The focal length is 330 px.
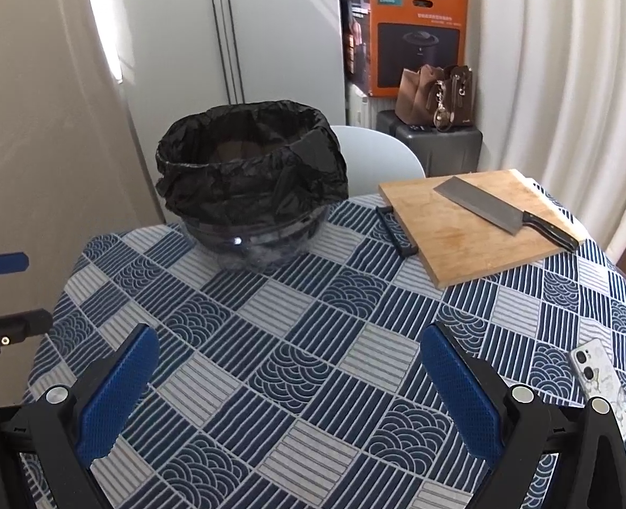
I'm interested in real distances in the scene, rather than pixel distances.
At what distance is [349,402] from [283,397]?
7.2 cm

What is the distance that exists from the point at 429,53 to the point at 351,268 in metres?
1.066

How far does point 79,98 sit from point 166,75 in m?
0.477

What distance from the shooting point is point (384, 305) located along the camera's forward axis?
1.366 feet

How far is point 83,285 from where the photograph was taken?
0.456 metres

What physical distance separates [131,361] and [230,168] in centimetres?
27.0

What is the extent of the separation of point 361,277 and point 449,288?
0.129 m

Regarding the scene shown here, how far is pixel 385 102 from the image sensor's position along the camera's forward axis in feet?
3.989

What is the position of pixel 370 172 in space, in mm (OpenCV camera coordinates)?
(128, -177, 693)

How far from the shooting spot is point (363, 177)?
0.700 metres

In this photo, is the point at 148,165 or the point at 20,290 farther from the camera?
the point at 148,165

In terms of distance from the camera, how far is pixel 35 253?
57.5 centimetres

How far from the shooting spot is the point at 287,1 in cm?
104.9

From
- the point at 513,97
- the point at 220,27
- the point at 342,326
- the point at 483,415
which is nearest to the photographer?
the point at 483,415

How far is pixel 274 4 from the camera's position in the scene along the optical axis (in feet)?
3.442

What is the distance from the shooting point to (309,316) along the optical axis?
1.351 ft

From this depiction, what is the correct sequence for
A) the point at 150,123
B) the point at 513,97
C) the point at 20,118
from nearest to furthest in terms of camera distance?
1. the point at 20,118
2. the point at 513,97
3. the point at 150,123

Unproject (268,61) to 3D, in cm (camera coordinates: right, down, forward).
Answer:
(-18.0, -82.7, 121.9)

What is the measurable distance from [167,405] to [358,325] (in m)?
0.248

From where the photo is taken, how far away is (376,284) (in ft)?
1.451

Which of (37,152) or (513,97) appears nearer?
(37,152)

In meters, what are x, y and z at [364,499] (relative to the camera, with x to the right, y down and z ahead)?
(0.054, 0.234, 0.245)

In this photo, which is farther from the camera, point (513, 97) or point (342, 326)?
point (513, 97)
